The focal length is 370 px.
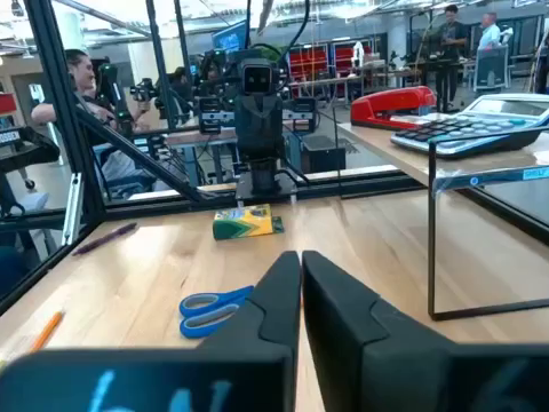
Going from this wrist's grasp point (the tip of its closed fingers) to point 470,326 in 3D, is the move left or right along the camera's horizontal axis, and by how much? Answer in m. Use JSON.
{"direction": "right", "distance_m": 0.179}

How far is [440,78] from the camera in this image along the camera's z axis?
169.96 inches

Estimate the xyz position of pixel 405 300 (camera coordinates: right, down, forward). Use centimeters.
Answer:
(14.4, 10.4, 40.8)

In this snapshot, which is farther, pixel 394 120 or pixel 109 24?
pixel 109 24

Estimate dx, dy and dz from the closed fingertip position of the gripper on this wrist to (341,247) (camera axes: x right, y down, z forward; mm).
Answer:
(89, 43, 435)

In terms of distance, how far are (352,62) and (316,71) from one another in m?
0.430

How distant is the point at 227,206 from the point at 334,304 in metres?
0.716

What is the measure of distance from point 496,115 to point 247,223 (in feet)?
1.261

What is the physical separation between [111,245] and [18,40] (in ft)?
14.393

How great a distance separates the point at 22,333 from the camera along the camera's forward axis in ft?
1.374

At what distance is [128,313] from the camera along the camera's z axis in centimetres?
43.6

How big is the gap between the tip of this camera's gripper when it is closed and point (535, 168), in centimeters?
33.2

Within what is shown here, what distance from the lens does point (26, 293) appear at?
0.512 m

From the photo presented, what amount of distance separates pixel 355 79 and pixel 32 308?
171.24 inches

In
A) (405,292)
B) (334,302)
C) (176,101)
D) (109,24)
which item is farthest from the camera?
(109,24)

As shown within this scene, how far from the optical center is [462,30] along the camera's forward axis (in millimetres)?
4177

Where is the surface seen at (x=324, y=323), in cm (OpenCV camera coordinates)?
(1.2, 2.8, 8.8)

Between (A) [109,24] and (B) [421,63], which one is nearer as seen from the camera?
(A) [109,24]

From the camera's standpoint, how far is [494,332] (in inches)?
13.57

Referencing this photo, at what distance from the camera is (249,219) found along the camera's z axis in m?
0.622

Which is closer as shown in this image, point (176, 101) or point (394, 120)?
point (394, 120)

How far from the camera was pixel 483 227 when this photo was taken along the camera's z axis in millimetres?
562

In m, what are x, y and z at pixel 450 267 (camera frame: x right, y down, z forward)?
(0.219, 0.076, 0.463)

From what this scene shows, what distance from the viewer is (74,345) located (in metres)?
0.389

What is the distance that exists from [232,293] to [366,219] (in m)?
0.296

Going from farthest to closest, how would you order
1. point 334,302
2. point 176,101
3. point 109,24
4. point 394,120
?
1. point 109,24
2. point 176,101
3. point 394,120
4. point 334,302

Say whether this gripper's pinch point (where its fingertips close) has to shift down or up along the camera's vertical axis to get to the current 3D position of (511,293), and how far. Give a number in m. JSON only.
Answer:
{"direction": "down", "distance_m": 0.076}
